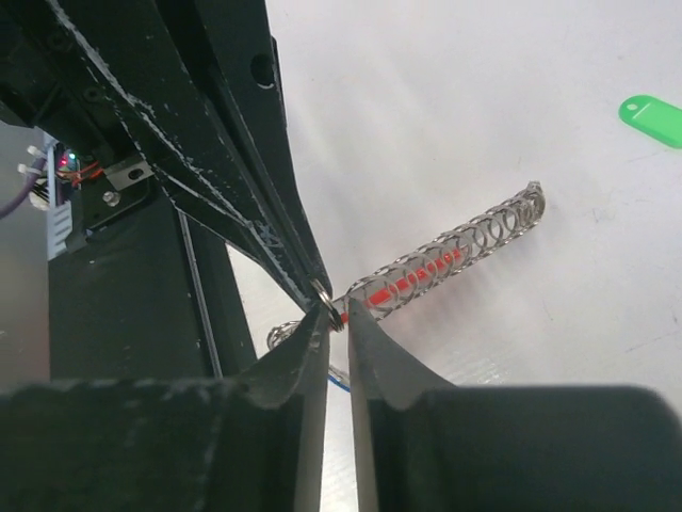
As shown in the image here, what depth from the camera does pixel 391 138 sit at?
307 millimetres

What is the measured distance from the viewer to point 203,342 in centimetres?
29.1

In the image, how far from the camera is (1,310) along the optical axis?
0.362 meters

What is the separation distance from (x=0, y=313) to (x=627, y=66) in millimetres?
524

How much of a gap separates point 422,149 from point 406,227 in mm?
62

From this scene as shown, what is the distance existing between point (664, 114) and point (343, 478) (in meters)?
0.286

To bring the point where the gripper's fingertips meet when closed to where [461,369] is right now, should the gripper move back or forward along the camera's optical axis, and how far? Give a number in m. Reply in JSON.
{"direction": "forward", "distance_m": 0.084}

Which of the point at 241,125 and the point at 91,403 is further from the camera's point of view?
the point at 241,125

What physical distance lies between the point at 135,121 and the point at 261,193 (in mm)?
52

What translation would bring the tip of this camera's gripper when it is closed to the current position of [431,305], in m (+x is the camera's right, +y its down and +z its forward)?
(0.055, 0.009, 0.103)

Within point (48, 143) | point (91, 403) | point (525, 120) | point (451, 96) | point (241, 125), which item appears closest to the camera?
point (91, 403)

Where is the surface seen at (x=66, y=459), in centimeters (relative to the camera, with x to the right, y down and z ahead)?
(-2.0, 1.4, 3.0)

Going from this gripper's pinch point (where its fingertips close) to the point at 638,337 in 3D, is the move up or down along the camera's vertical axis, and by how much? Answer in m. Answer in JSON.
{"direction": "down", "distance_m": 0.022}

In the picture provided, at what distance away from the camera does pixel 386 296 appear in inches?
6.43

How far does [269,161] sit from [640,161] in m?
0.234

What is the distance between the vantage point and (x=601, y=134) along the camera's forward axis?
0.259 meters

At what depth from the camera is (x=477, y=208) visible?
0.874ft

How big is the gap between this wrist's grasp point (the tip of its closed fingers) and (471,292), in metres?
0.125

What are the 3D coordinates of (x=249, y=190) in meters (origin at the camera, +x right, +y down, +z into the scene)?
(-0.029, -0.022, 0.130)

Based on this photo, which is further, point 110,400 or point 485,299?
point 485,299

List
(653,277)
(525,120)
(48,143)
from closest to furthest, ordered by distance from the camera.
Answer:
(653,277) < (525,120) < (48,143)

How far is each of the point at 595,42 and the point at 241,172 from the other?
11.32 inches

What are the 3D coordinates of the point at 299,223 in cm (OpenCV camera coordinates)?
(-1.4, -1.3, 14.0)

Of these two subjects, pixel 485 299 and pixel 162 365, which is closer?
pixel 485 299

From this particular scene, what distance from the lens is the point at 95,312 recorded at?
326mm

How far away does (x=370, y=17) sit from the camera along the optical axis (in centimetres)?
36.2

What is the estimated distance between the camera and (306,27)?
383 mm
